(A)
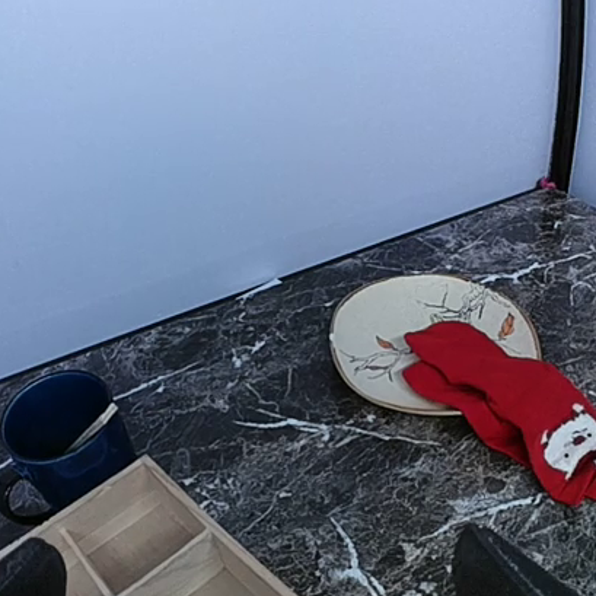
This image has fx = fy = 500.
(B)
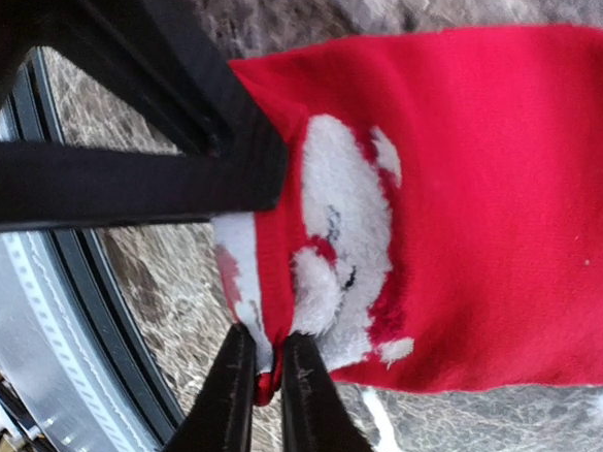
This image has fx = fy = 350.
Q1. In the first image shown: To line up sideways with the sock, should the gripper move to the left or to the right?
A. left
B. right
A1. B

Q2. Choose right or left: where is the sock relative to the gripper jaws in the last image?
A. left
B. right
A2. B

